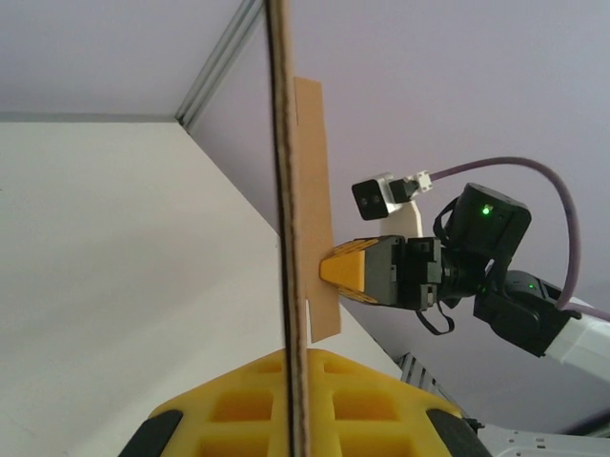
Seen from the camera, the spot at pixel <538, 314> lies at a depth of 35.0cm.
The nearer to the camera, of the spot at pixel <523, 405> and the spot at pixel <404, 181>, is the spot at pixel <404, 181>.
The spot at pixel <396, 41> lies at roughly 63.4cm from the camera.
